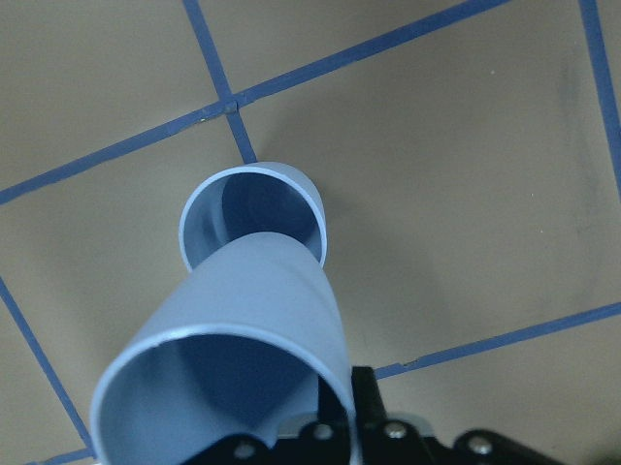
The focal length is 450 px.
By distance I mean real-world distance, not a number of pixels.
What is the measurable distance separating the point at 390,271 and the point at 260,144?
0.135 meters

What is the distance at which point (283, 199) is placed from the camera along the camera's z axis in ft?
1.080

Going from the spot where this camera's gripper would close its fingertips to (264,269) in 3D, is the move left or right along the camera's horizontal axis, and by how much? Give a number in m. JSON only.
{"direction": "left", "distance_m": 0.029}

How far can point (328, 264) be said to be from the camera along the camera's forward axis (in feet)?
1.132

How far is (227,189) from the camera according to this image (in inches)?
12.27

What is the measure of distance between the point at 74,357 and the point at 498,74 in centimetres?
40.3

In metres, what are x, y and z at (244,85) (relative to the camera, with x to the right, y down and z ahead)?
(-0.048, -0.103, 0.315)

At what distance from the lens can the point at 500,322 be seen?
1.135ft

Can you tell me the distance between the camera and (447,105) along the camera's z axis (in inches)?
12.07

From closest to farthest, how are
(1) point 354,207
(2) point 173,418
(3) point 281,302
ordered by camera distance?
(3) point 281,302
(2) point 173,418
(1) point 354,207

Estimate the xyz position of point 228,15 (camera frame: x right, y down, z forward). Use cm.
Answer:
(-5.7, -14.7, 30.3)

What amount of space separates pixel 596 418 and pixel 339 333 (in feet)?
1.047

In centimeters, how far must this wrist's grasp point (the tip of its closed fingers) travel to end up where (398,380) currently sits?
22.4

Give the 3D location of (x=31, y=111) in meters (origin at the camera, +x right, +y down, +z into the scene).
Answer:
(-0.208, -0.089, 0.332)

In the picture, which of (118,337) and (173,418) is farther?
(118,337)

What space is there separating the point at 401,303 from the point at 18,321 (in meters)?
0.322

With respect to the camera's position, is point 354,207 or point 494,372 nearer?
point 354,207

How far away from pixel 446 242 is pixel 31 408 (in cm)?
39.4

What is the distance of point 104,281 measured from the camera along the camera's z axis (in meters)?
0.366

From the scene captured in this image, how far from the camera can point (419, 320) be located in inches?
13.83

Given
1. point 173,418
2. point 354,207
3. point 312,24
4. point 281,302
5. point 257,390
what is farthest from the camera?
point 354,207

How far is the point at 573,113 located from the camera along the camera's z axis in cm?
30.1

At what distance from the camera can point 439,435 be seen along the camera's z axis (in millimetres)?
377

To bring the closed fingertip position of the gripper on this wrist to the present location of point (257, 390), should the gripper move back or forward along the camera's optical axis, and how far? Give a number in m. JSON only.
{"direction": "forward", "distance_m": 0.031}

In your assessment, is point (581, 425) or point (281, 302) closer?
point (281, 302)

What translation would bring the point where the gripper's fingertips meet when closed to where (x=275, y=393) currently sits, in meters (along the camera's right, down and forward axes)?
(-0.027, 0.010, 0.029)

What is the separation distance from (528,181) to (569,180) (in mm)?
27
